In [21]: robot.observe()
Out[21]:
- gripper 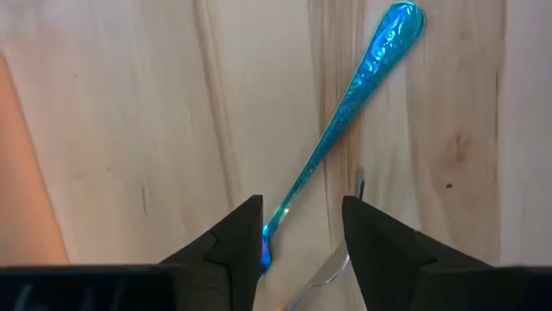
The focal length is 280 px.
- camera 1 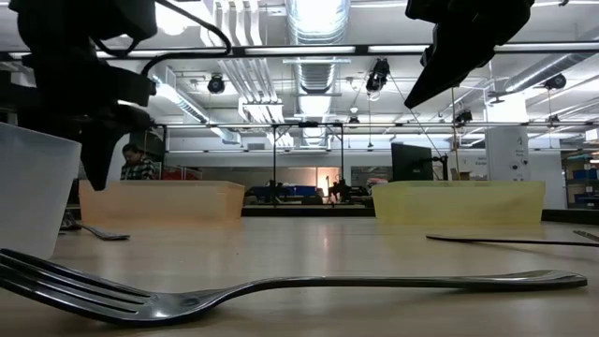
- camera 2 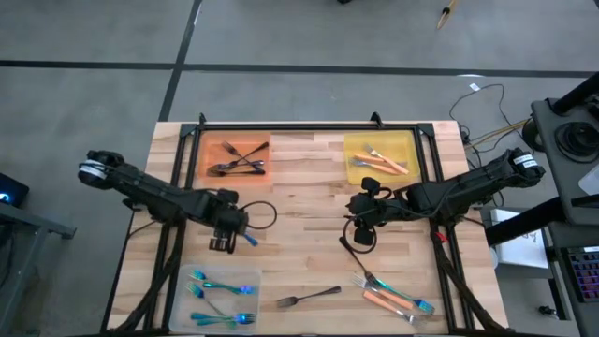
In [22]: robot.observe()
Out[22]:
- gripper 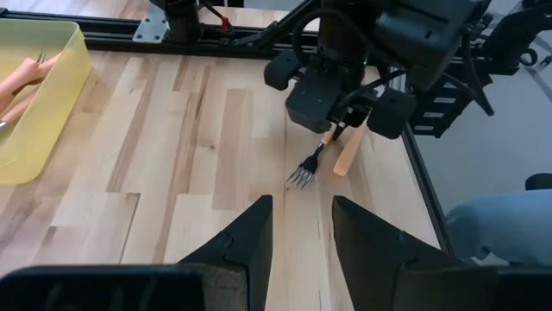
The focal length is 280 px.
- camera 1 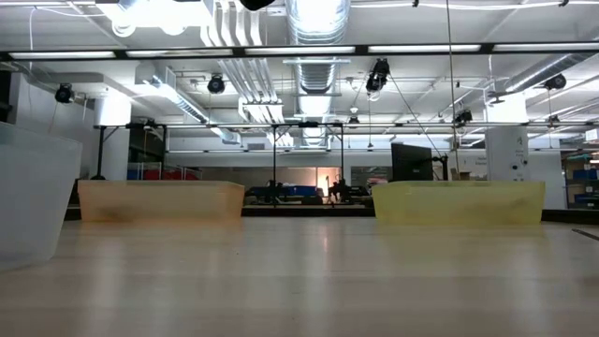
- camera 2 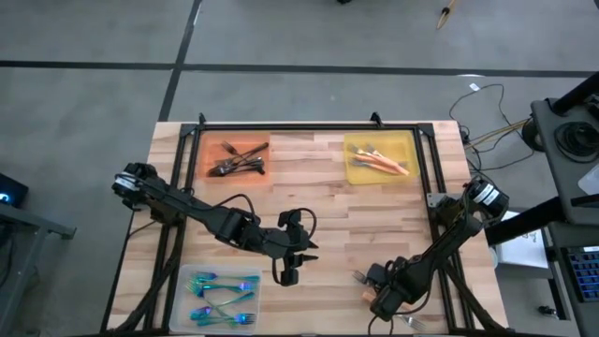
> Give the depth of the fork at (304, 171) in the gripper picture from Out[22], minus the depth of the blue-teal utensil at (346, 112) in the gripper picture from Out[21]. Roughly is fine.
24 cm.
